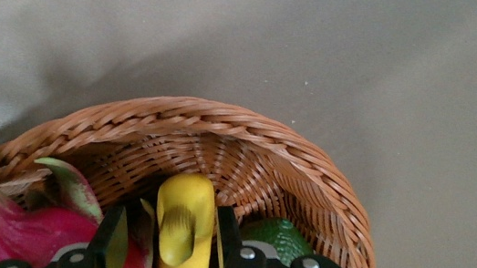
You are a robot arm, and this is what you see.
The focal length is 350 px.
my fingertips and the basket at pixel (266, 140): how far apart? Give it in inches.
2.5
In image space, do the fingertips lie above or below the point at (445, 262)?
above
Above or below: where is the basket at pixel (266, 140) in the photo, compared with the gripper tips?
above
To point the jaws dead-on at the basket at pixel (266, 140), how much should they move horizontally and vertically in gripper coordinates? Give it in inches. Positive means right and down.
[1.9, -1.4]
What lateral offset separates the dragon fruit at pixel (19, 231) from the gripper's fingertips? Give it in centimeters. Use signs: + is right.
-7.3
